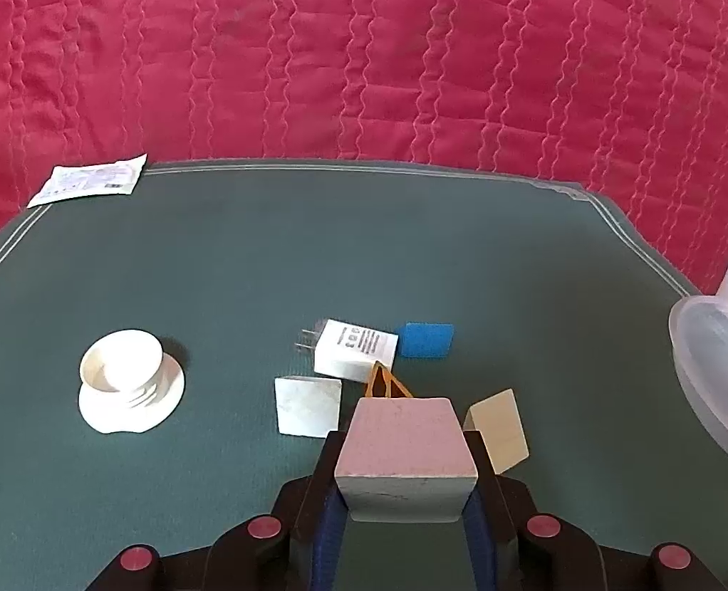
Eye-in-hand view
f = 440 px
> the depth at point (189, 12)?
0.44 m.
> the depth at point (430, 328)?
0.25 m.
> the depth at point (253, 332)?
0.27 m.
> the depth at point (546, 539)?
0.07 m.
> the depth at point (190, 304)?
0.29 m.
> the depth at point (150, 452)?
0.19 m.
